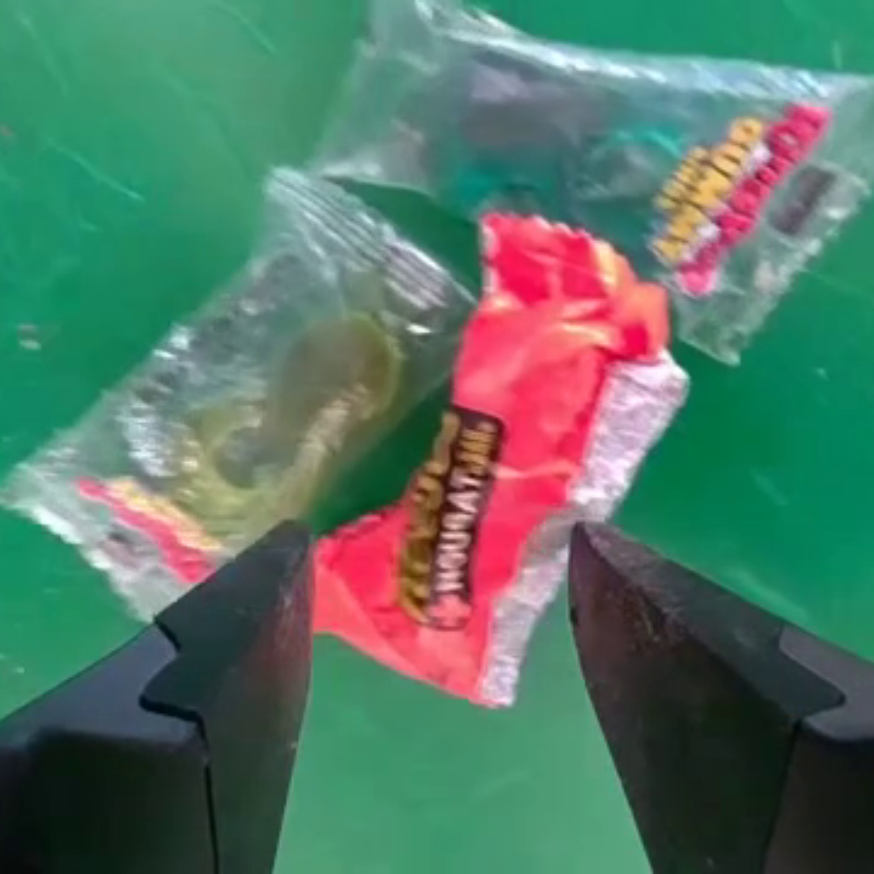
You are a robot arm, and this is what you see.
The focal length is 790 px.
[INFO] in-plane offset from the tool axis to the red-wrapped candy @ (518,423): 1 cm to the right, 2 cm up
